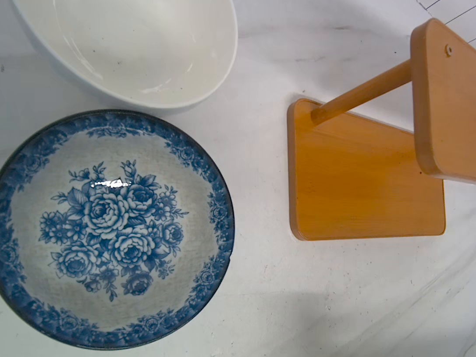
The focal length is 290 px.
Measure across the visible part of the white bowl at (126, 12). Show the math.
Physical span ≈ 11.5 cm
Opposite edges: (28, 28), (236, 28)
Span in pixels = 236 − 28 = 208 px
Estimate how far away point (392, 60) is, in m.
0.42
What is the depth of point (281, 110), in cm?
29.6
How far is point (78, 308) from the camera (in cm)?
16.3
